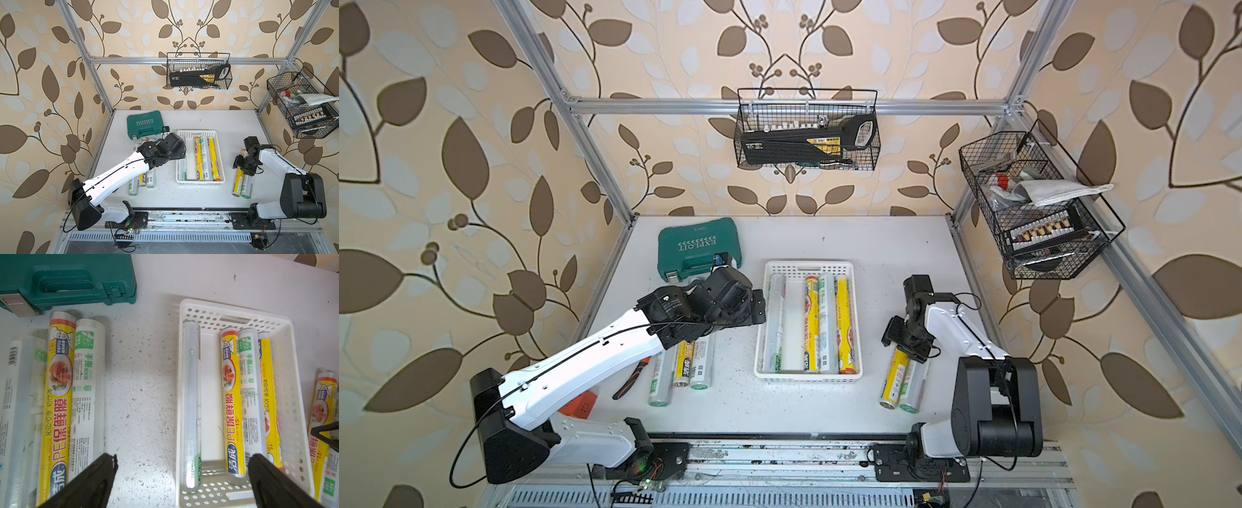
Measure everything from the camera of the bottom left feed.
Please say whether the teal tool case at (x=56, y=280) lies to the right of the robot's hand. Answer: no
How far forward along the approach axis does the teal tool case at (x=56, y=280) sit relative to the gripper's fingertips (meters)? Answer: Roughly 0.257m.
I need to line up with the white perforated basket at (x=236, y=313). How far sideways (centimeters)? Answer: Estimate: 11.0cm to the right.
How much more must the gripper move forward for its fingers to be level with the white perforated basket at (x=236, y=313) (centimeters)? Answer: Roughly 25.3cm ahead of the tips.
